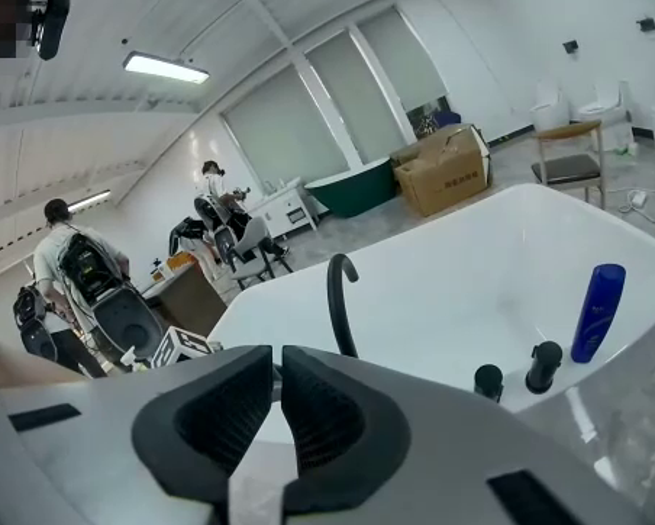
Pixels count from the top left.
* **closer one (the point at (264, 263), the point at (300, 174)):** point at (264, 263)
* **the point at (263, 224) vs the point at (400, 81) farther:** point at (400, 81)
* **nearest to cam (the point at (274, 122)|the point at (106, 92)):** point at (106, 92)
